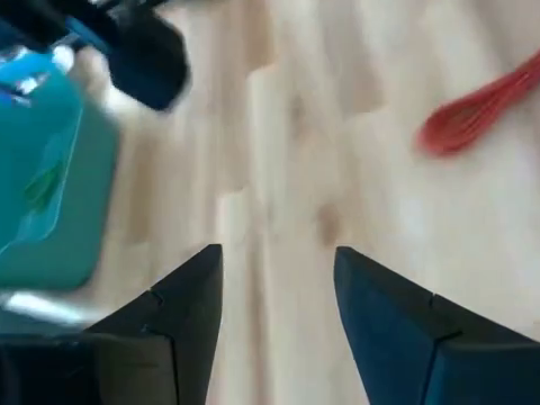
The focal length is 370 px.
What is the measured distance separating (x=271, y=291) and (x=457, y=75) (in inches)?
9.61

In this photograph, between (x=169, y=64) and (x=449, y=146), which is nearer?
(x=169, y=64)

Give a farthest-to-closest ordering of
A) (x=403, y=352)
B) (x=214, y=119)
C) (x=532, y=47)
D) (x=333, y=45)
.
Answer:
(x=214, y=119)
(x=333, y=45)
(x=532, y=47)
(x=403, y=352)

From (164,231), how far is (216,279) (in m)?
0.31

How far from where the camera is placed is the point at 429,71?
0.33 meters

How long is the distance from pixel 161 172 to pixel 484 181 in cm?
32.1

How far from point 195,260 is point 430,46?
33.7 centimetres

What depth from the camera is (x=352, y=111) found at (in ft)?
1.14

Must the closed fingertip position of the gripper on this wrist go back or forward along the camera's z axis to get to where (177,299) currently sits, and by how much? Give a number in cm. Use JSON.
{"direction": "back", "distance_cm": 3.9}

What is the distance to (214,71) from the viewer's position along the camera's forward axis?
44.8 cm

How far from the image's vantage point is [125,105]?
0.50m

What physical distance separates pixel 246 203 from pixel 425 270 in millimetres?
169

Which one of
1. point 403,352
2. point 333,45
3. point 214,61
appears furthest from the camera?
point 214,61

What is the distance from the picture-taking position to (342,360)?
27.4 centimetres

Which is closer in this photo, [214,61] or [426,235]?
[426,235]

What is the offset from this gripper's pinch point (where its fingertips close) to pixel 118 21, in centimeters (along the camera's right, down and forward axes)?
(-7.1, -10.1, 4.9)

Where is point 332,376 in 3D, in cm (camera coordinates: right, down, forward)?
(4.6, 13.0, 27.3)

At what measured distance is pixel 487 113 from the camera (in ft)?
0.95

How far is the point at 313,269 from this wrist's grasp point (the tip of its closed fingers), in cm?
20.4

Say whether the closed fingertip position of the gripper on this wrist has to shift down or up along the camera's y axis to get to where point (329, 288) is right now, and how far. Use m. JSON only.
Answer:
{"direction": "down", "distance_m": 0.050}

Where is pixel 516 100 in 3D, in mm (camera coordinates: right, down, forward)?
(191, -79, 293)

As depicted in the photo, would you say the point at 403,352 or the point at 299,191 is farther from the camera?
the point at 299,191

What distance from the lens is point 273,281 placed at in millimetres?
318

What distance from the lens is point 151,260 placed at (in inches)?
14.99

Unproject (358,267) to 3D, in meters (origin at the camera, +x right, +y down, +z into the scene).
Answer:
(0.021, 0.016, 0.090)

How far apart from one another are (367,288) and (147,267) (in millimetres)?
337

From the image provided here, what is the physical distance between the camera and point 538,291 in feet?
0.80
